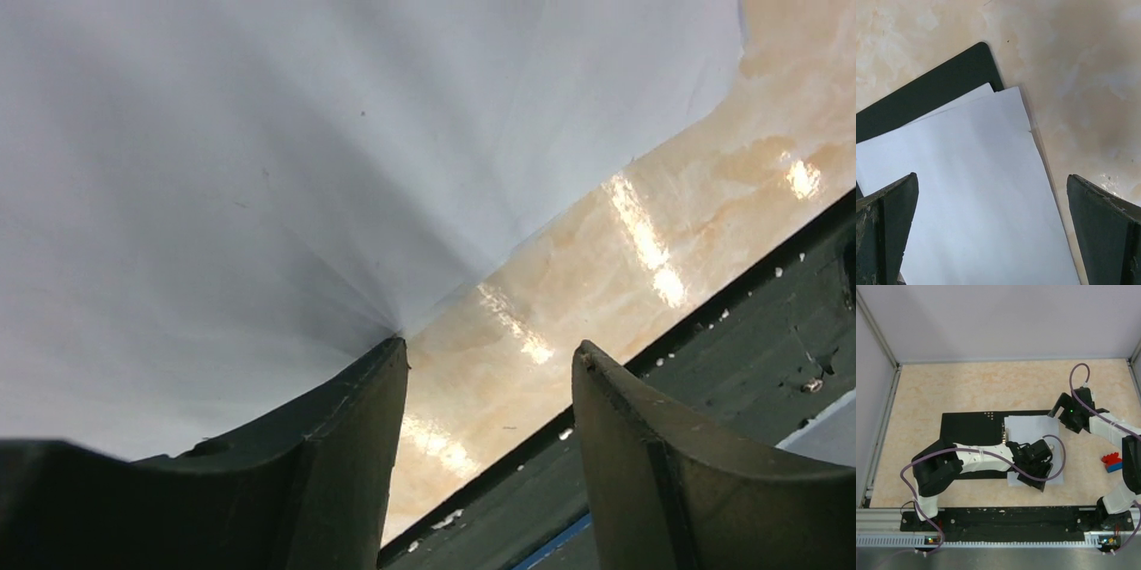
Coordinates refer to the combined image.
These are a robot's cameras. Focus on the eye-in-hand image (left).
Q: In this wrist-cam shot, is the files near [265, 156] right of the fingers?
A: Nope.
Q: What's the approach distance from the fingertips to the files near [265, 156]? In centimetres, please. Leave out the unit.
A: 1.0
